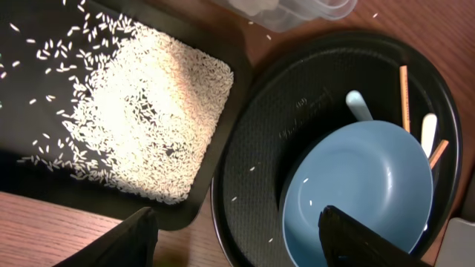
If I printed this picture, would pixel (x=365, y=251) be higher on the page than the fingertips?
no
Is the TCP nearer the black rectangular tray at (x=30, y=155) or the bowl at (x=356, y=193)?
black rectangular tray
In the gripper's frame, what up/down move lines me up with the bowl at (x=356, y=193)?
down by 14.3 cm
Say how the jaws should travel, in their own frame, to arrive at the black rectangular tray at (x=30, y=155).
left by 19.6 cm, then down by 4.4 cm, then forward by 12.2 cm
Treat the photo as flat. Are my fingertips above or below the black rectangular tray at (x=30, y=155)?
below
